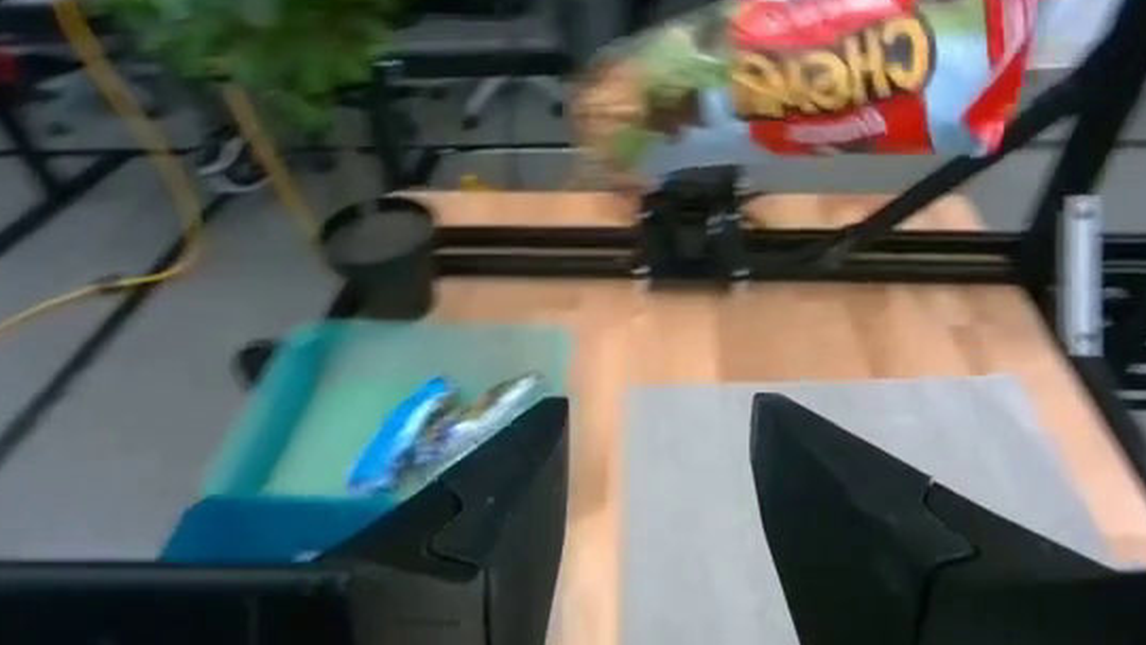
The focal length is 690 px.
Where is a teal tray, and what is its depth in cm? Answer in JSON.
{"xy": [272, 512], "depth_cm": 48.7}
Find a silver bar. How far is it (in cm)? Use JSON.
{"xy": [1079, 225], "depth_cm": 66.0}
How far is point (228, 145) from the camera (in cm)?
278.3
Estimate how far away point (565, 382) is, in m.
0.620
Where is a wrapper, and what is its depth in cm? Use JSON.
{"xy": [731, 68], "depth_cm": 11.5}
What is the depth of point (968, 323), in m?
0.691
